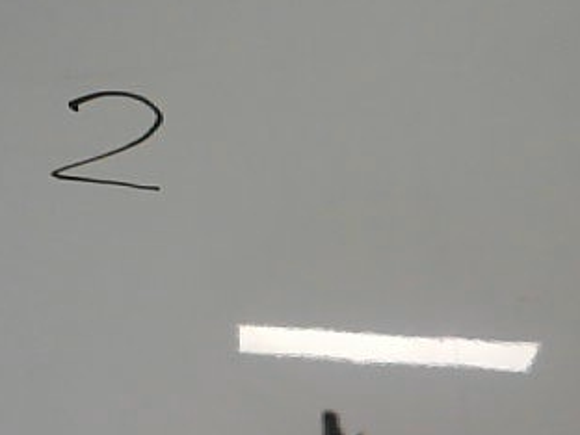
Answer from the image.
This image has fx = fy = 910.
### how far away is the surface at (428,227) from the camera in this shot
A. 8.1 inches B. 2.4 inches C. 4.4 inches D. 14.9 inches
D

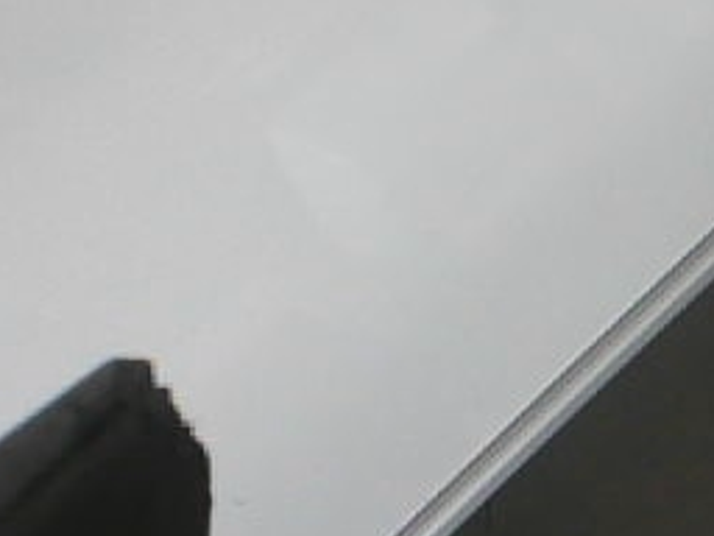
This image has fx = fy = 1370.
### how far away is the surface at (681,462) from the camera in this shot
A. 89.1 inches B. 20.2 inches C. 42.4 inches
C

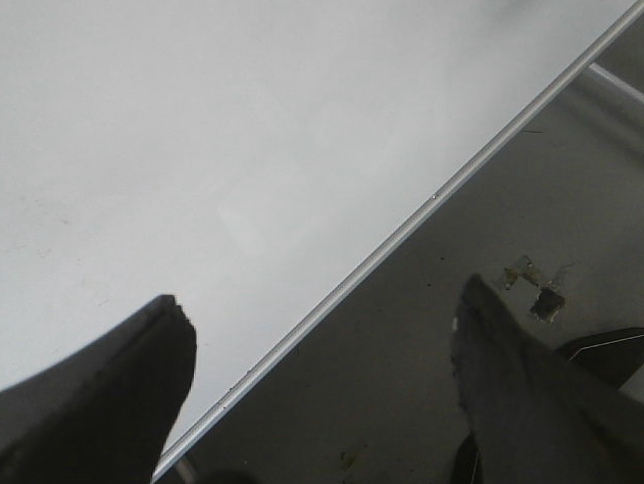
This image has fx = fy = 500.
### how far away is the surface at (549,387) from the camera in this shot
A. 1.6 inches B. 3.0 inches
B

